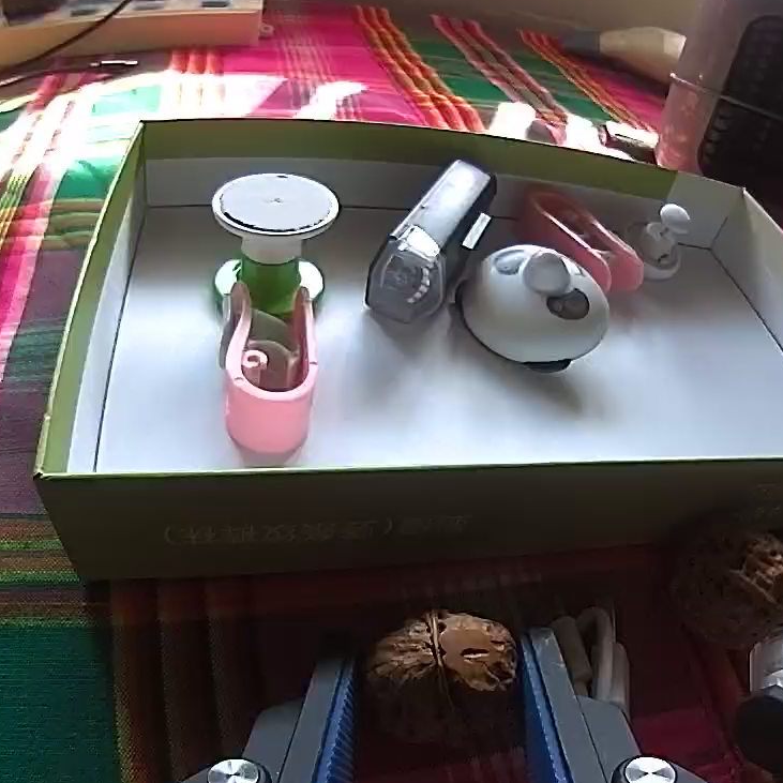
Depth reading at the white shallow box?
Around 20.6 cm

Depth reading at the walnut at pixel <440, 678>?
Around 10.2 cm

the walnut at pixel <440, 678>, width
Around 2.5 cm

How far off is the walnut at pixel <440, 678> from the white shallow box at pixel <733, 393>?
Around 15.6 cm

